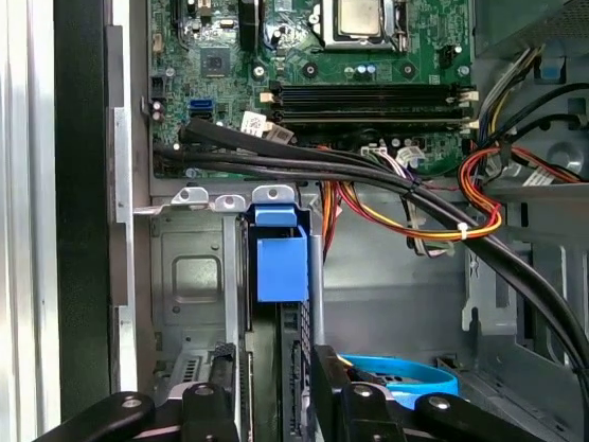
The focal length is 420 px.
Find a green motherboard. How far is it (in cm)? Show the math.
Pixel: (199, 60)
Edge pixels: (152, 41), (470, 41)
Apparent size = 470 - 152 = 318 px
True size ≈ 24.3 cm
Distance from the camera = focal length * true size / apparent size = 420 * 24.3 / 318 = 32.1 cm
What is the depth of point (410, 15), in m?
0.318
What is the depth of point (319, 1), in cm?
31.5
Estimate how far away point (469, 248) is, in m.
0.247
